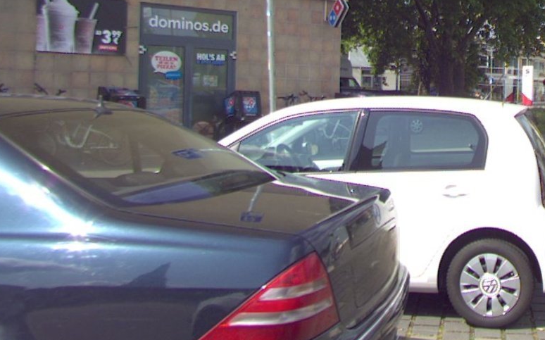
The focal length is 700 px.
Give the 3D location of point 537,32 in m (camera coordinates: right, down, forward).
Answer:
(15.80, -7.90, 39.46)

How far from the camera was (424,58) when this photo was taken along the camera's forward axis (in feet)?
159

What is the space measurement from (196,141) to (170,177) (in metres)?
0.45

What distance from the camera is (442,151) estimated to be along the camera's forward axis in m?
5.92

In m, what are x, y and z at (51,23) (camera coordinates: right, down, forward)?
(-3.75, -2.48, 12.89)

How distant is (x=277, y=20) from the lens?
1494 centimetres

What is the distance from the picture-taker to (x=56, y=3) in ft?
42.3

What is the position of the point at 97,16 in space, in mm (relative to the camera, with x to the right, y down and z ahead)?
(-3082, -2685, 13239)

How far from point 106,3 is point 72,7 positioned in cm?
60

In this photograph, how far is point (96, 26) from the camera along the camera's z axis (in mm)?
13228

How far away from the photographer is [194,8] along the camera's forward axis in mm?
14155

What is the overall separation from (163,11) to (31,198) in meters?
10.2

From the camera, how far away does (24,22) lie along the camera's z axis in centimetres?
1270

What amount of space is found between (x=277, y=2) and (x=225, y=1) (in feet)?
3.85

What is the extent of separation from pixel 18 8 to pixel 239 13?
403 centimetres

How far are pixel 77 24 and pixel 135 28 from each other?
1030mm

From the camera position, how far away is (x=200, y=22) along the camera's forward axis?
14157mm

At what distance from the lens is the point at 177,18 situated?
14001 millimetres
